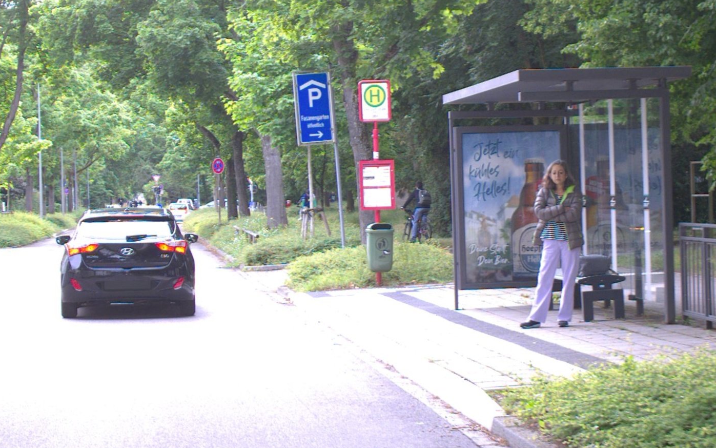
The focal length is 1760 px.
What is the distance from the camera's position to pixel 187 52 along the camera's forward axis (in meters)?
48.1

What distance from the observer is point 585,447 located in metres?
9.75

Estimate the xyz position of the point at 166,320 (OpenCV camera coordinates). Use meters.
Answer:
(-2.43, 1.21, 22.22)

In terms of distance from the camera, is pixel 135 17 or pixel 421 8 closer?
pixel 421 8

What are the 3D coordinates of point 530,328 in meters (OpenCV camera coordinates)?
(1.67, 1.01, 17.10)

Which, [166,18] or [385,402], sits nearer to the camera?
[385,402]

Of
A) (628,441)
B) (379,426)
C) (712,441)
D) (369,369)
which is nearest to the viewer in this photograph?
(712,441)

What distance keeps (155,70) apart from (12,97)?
28.1 m

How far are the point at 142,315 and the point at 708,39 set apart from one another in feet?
39.3

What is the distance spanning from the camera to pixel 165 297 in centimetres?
2230

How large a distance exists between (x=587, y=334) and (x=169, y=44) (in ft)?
109

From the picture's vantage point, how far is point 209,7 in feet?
160

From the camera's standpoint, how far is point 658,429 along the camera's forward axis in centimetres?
866

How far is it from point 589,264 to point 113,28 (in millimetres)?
35546

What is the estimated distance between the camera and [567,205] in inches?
676

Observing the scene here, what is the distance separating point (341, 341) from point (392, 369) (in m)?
3.25

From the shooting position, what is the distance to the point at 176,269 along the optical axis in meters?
22.3

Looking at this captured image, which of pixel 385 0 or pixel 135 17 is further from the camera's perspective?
pixel 135 17

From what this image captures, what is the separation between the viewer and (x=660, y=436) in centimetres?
851

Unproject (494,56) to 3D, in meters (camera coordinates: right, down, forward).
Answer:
(2.92, -3.55, 37.55)

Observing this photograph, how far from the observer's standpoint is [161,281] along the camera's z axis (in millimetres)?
22408

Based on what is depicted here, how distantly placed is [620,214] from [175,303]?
20.0 feet

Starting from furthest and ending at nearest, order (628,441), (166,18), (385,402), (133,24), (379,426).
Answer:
1. (133,24)
2. (166,18)
3. (385,402)
4. (379,426)
5. (628,441)
